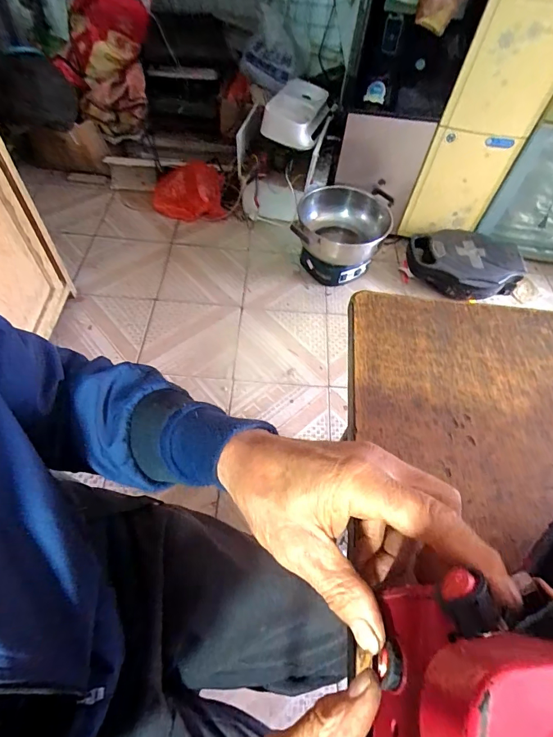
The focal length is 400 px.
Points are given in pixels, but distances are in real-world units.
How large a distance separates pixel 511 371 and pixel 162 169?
1773 millimetres

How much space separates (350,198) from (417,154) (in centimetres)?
26.4

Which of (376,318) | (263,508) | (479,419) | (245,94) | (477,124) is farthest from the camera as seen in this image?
(245,94)

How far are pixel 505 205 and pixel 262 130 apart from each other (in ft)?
3.197

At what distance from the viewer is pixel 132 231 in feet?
5.406

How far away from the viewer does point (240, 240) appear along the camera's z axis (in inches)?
64.33

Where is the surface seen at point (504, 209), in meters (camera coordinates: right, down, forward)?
(0.907, -0.633, 1.587)

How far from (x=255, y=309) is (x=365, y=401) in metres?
1.144

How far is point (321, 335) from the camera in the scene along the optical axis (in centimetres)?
137.7

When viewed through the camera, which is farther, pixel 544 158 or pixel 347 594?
pixel 544 158

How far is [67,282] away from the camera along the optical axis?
1377 millimetres

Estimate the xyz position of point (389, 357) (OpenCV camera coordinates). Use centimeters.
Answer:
(9.5, -0.9, 33.8)

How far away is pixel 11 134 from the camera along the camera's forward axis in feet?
5.888

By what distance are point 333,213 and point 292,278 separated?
0.292 meters

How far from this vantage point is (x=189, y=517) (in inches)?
21.29

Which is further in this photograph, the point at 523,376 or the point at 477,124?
the point at 477,124

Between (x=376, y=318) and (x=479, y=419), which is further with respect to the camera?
(x=376, y=318)

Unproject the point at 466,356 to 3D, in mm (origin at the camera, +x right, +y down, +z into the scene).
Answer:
(163, -10, 343)

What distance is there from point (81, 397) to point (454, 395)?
30.3 centimetres

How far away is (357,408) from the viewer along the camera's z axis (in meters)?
0.311

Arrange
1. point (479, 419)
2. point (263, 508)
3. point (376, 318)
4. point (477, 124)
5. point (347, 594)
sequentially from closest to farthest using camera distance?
point (347, 594), point (263, 508), point (479, 419), point (376, 318), point (477, 124)

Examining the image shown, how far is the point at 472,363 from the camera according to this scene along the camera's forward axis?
0.340 m

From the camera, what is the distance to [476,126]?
1.291 metres
